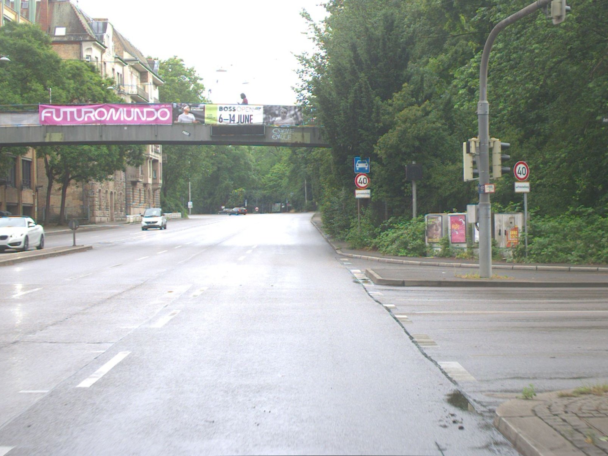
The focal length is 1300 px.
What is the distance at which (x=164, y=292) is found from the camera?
24.3m

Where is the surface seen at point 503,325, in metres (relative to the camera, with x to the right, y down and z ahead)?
(2.77, 1.34, 18.05)

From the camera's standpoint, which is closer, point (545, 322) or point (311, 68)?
point (545, 322)

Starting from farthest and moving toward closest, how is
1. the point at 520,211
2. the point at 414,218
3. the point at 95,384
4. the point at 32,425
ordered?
the point at 414,218 > the point at 520,211 > the point at 95,384 > the point at 32,425

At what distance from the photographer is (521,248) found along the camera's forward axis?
3965 centimetres

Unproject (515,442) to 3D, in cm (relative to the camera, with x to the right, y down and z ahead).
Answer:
(141, 142, 864)

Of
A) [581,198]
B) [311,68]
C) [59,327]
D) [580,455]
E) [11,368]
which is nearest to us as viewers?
[580,455]

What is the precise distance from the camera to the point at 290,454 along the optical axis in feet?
27.6

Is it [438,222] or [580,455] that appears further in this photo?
[438,222]

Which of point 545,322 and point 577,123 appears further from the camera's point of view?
point 577,123

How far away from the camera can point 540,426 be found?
890cm

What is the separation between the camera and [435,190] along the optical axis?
46.6 m

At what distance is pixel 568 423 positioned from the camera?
29.0ft

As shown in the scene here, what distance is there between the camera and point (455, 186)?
46065 mm

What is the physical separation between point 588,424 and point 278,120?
170 feet

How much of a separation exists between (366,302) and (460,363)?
8910 millimetres

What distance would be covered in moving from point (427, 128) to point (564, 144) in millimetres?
5142

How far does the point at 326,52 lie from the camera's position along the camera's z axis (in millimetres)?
56718

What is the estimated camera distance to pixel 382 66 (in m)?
49.8

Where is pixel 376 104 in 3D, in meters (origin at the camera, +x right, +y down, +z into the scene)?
(2.73, -4.62, 49.09)

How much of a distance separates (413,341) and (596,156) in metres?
29.3

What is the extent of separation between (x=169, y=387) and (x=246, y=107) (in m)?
49.1

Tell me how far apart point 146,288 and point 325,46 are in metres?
34.2
